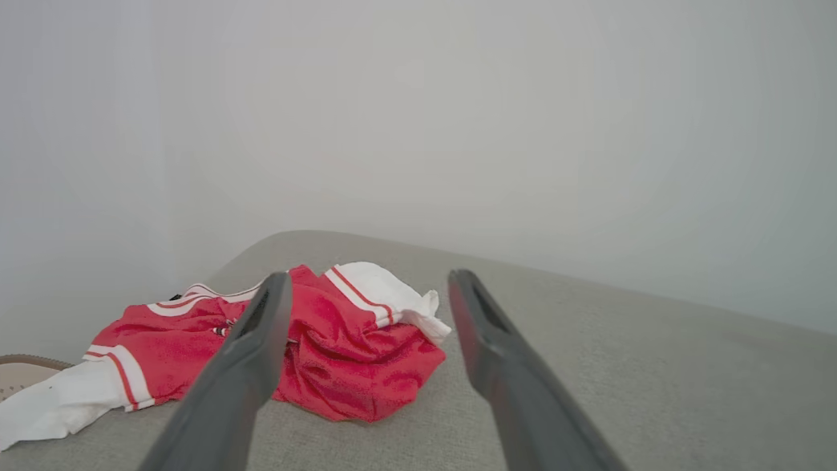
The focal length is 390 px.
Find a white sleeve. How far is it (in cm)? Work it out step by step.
Pixel: (61, 404)
Endpoints: (44, 381), (68, 433)
Span in pixels = √((68 − 44)² + (433 − 381)²) = 57 px
Real span ≈ 4.1 cm
Distance = focal length × real span / span in pixels = 390 × 4.1 / 57 = 28.1 cm
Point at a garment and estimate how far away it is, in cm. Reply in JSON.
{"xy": [363, 355], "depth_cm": 25.7}
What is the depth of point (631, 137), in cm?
55.0
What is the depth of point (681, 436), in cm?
26.3
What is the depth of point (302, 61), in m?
0.591
